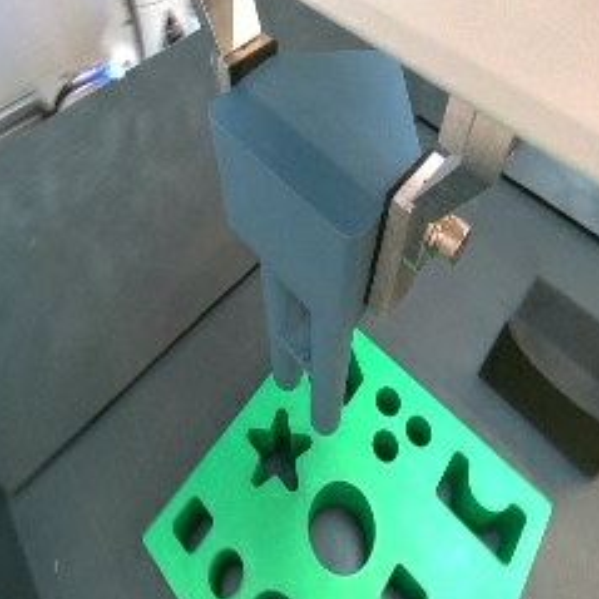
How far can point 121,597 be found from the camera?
1.066 feet

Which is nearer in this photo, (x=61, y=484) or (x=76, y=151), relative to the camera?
(x=61, y=484)

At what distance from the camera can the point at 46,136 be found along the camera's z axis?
586mm

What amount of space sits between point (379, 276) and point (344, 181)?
2.9cm

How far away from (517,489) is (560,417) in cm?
8.5

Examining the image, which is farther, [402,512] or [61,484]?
[61,484]

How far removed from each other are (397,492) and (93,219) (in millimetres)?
432

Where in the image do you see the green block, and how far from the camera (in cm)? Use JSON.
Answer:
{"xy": [246, 457], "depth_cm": 32.9}

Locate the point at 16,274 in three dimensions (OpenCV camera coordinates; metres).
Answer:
(-0.347, -0.023, 0.466)

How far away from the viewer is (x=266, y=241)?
0.160 metres

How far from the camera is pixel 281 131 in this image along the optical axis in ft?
0.453

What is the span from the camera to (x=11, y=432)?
367mm

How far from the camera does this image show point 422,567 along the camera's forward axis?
290 mm

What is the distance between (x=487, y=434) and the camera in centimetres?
38.8

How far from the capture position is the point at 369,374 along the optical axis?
14.32 inches

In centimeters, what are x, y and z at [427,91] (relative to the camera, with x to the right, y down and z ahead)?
(19.9, -24.3, 61.4)

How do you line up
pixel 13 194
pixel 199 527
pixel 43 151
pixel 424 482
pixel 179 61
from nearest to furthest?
pixel 424 482 → pixel 199 527 → pixel 13 194 → pixel 43 151 → pixel 179 61

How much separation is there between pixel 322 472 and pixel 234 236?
9.18 inches
